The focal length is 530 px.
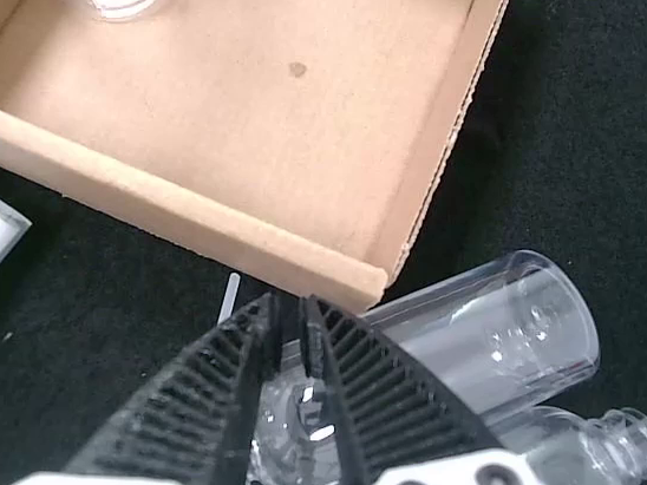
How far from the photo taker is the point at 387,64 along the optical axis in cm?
19.5

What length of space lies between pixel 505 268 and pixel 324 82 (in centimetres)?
9.0

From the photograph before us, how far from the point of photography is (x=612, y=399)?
0.176 metres

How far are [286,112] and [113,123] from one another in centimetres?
5.8

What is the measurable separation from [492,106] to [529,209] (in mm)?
40

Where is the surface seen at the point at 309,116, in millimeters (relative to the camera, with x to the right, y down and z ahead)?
(-5, -44, 188)

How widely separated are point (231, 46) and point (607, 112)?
0.460 ft

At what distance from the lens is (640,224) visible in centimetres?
19.1

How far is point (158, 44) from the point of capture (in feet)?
0.624

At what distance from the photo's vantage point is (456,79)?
175mm

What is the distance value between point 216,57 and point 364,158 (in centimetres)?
6.4

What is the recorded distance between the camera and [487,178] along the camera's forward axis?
7.46 inches

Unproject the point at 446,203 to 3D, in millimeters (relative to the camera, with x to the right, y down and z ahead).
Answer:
(43, -14, 186)

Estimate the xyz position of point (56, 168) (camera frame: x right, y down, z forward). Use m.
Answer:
(-0.068, -0.019, 0.136)

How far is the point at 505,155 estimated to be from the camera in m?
0.192

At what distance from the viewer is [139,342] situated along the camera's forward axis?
0.548ft

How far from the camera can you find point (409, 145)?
18.7 centimetres
